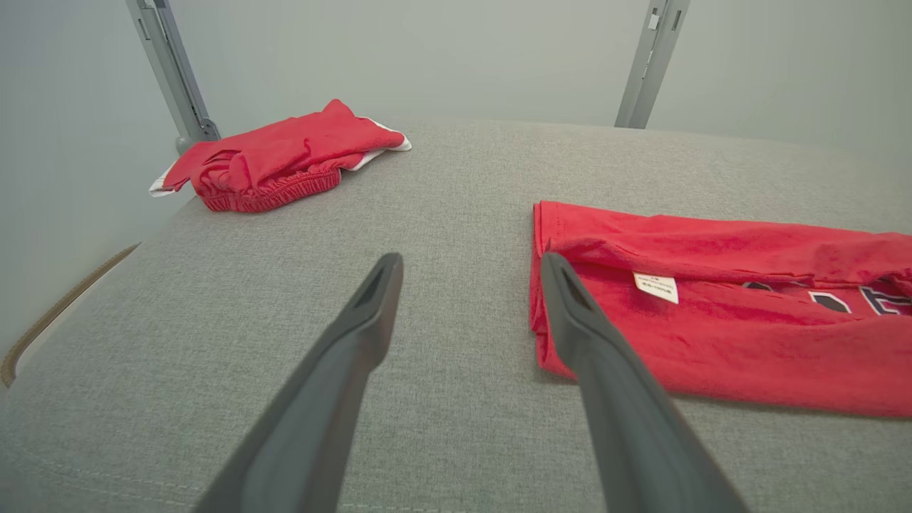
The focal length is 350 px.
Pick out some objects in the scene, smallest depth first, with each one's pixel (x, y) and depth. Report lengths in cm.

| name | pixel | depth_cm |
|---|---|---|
| red folded shirt | [793, 315] | 20.8 |
| red folded shirt | [272, 166] | 29.3 |

